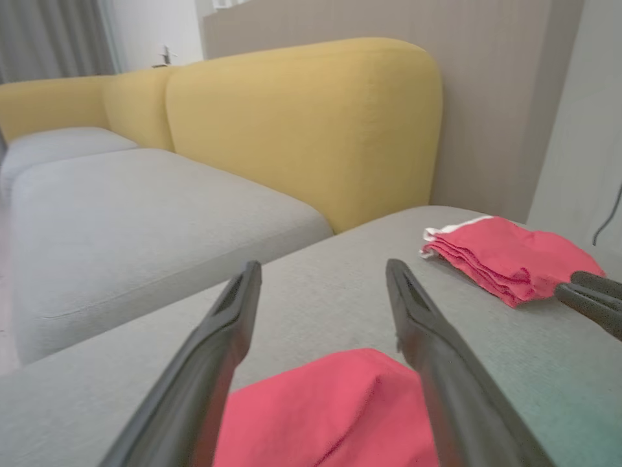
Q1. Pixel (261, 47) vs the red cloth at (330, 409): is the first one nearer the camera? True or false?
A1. False.

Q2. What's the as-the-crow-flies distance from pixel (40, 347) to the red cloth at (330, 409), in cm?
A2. Roughly 43.1 cm.

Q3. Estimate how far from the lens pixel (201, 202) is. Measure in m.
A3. Roughly 0.679 m.

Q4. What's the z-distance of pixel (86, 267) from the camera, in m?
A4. Roughly 0.479 m.

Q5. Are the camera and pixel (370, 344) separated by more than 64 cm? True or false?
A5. False.

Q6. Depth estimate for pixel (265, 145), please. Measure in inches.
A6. Roughly 34.5 in.

